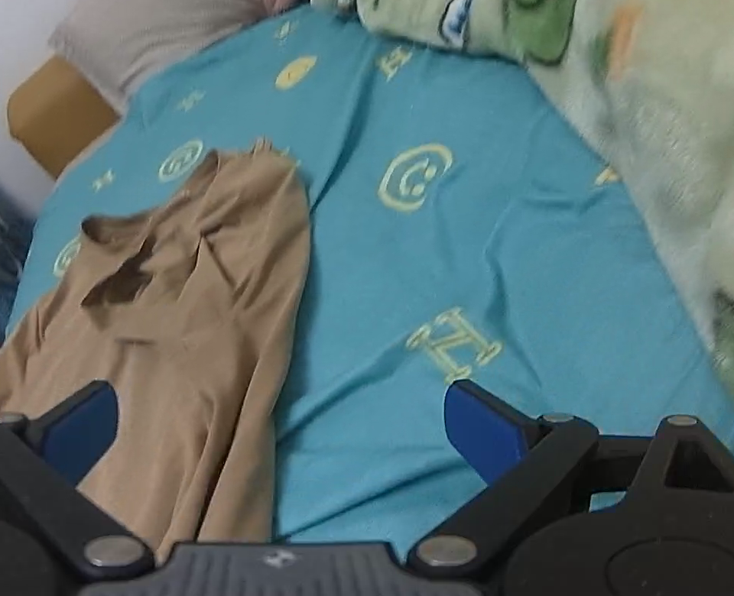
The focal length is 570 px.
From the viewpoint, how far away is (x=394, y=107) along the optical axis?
565mm

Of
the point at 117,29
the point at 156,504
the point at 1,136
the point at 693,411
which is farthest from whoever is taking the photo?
the point at 1,136

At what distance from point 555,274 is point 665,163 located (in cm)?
12.0

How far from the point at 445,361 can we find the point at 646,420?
0.423ft

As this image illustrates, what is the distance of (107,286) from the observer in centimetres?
49.8

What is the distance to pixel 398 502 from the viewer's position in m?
0.29

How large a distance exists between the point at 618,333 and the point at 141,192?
2.035ft

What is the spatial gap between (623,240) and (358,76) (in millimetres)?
399

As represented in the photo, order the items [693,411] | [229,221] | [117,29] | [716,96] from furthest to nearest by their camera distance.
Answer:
[117,29]
[229,221]
[693,411]
[716,96]

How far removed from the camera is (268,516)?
308 millimetres

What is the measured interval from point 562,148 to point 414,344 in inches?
7.48

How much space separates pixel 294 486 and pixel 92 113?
996 millimetres

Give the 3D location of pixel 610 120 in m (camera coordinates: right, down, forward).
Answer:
(0.151, -0.104, 0.313)

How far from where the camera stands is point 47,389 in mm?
502

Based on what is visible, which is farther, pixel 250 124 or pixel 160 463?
pixel 250 124

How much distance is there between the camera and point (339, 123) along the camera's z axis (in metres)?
0.58

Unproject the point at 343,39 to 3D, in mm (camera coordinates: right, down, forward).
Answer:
(-24, -349, 716)

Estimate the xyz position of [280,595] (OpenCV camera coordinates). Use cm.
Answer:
(-0.8, 3.1, 5.2)

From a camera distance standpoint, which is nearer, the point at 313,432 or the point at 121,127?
the point at 313,432

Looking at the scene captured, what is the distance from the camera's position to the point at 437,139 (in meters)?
0.50

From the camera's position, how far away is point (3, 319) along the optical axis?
997 millimetres

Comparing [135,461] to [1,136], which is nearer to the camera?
[135,461]

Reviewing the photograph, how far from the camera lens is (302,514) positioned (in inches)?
11.80
